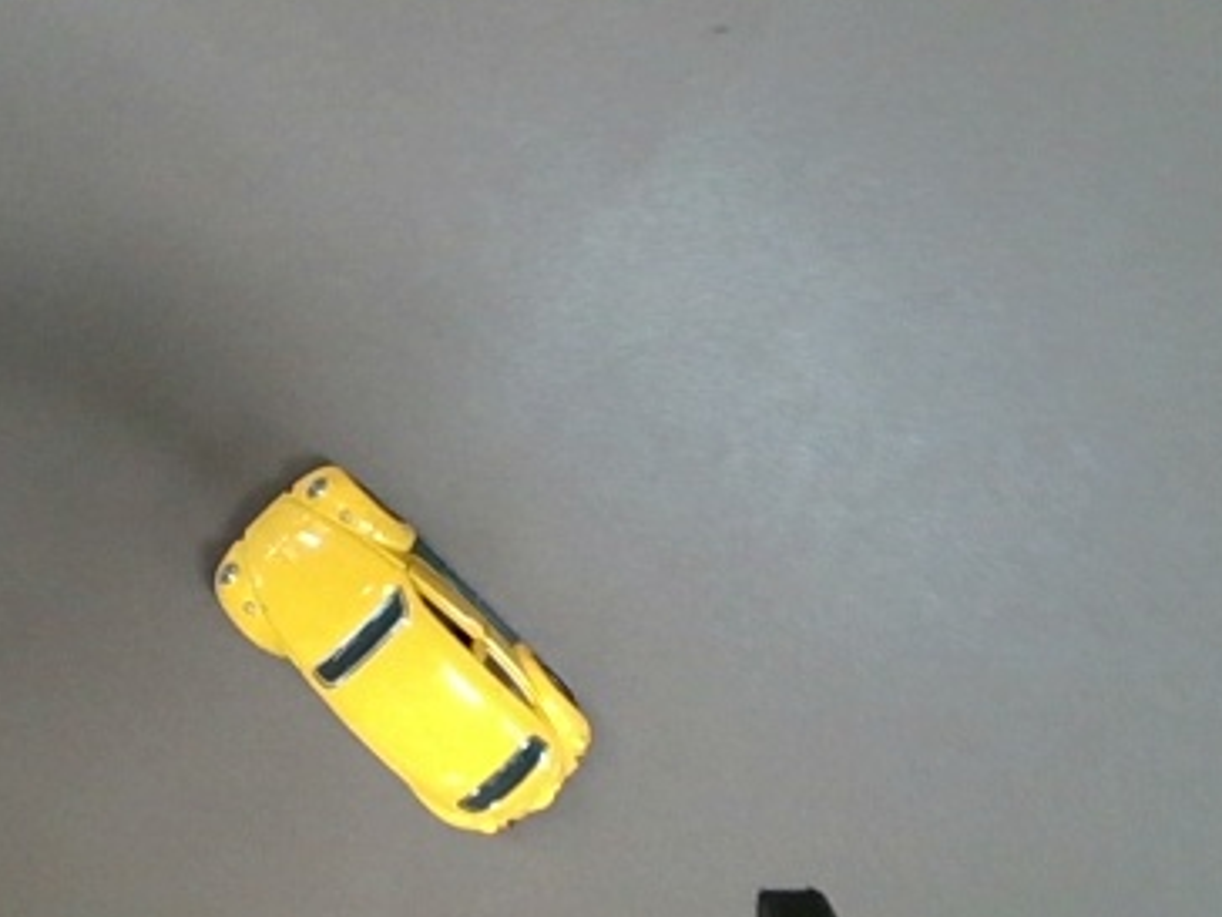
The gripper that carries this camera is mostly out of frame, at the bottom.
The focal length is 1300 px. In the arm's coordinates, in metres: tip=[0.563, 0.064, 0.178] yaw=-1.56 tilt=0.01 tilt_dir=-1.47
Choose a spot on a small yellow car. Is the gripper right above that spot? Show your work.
Small yellow car: pixel (334, 582)
Spot straight below the gripper: (408, 633)
Offset right in the image ~ -0.018 m
Offset up in the image ~ 0.010 m
Image right, in the arm's axes = (cos(yaw), sin(yaw)) = (cos(-1.56), sin(-1.56)) = (0.011, -1.000)
Image up, in the arm's axes = (-sin(yaw), cos(yaw)) = (1.000, 0.011)
Move = offset right * image right + offset up * image up = -0.018 * (0.011, -1.000) + 0.010 * (1.000, 0.011) = (0.010, 0.018) m
Target = tip + move = (0.563, 0.064) + (0.010, 0.018) = (0.573, 0.082) m
Length of the move = sqrt(0.010**2 + 0.018**2) = 0.021 m
Lined up (within 0.02 m)? 0.021 >= 0.02, so no
